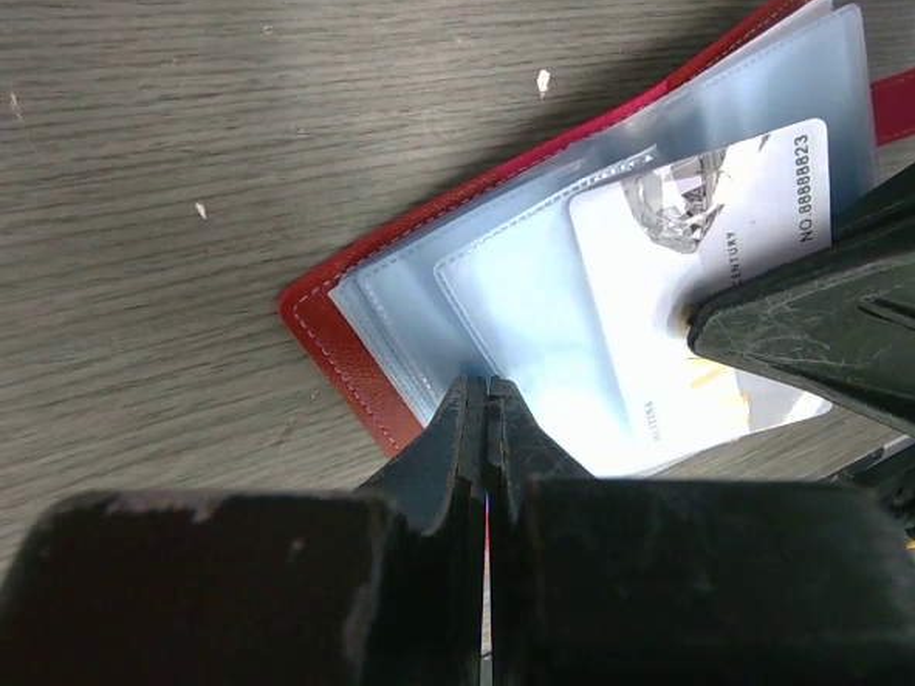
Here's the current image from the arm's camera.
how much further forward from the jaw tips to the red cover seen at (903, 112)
0.058 m

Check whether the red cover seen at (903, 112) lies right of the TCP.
yes

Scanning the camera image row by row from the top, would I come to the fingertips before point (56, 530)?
yes

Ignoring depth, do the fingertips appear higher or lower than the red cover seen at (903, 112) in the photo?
lower

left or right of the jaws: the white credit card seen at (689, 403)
right

